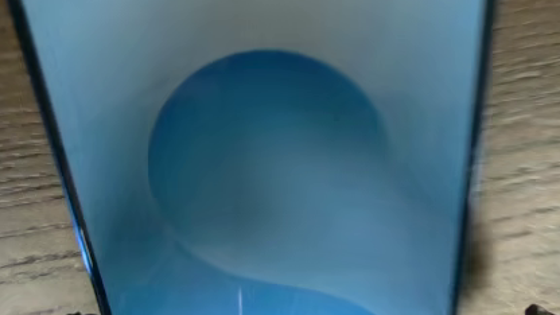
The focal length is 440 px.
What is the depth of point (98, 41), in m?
0.08
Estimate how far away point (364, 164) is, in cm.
8.7
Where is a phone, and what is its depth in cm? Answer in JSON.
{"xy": [259, 67], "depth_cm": 7.9}
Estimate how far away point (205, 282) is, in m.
0.09
